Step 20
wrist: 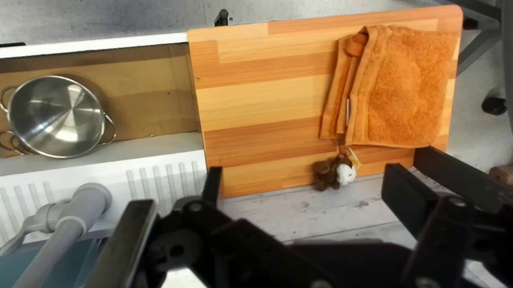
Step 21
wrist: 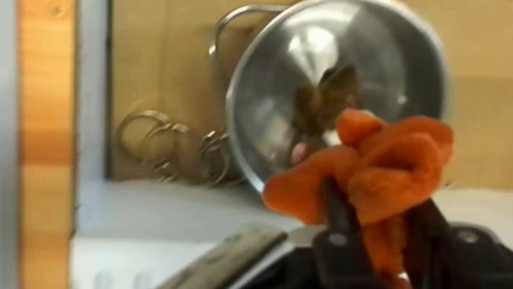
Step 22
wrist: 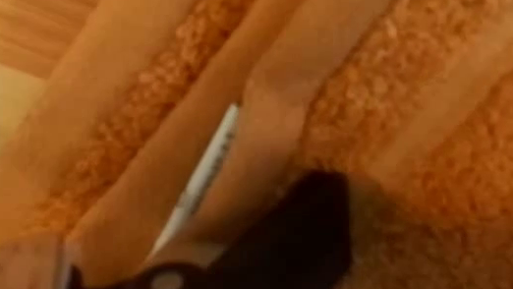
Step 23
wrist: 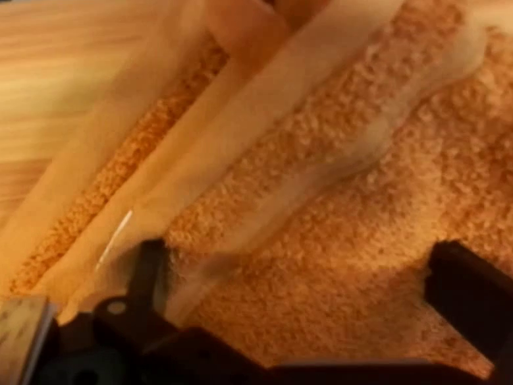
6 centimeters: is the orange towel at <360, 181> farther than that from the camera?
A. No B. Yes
B
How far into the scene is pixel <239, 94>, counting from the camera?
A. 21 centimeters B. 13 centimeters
B
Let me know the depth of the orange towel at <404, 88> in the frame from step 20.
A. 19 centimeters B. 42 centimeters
B
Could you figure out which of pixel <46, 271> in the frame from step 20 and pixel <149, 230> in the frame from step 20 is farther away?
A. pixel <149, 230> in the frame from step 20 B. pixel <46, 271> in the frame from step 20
B
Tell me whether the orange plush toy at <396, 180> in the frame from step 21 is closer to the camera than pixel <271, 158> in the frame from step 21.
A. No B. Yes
B
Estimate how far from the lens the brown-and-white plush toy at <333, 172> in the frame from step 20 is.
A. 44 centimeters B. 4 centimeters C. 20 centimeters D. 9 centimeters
A
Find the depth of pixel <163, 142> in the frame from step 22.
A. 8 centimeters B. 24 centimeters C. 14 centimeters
C
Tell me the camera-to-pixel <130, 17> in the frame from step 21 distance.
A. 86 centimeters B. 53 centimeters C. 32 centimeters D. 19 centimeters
C
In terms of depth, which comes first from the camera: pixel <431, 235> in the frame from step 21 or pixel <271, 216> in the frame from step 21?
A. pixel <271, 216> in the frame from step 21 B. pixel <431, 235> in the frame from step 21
B
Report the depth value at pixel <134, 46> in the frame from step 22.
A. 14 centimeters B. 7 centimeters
A
